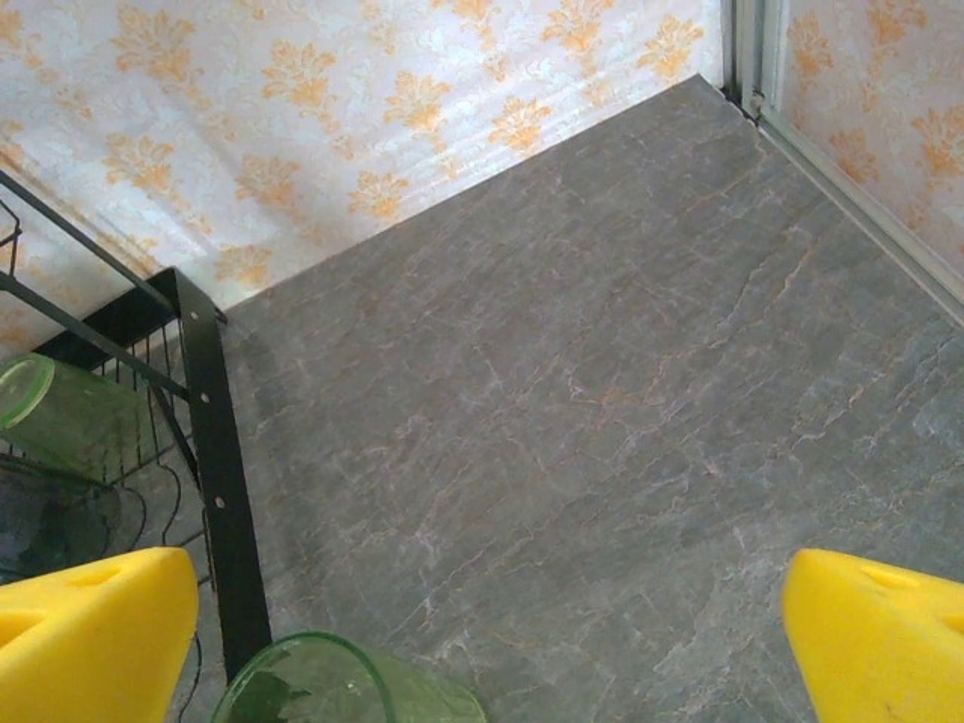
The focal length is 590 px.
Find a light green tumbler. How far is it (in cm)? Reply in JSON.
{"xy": [76, 420], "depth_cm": 45.3}
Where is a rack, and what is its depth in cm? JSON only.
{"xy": [152, 339], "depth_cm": 57.6}
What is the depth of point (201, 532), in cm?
42.4
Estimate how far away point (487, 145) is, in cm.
52.5
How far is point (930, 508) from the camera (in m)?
0.304
